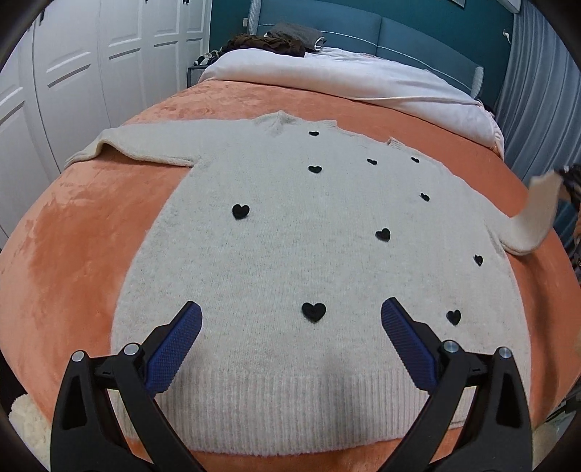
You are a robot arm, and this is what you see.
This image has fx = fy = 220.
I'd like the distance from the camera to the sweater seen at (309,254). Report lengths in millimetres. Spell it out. Two hundred fourteen millimetres
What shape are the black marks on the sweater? Small hearts
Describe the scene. A pale knit sweater is spread out on a bed with an orange-brown cover, and one of its cuffs is held up at the right. Black gripper fingers with blue pads reach in from the bottom corners. Behind the bed are rolled white bedding, a blue-green headboard, white paneled doors and a grey curtain.
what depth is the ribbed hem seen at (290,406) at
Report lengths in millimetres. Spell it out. One hundred twenty millimetres
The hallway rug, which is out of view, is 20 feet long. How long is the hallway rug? 20 feet
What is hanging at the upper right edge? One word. Curtain
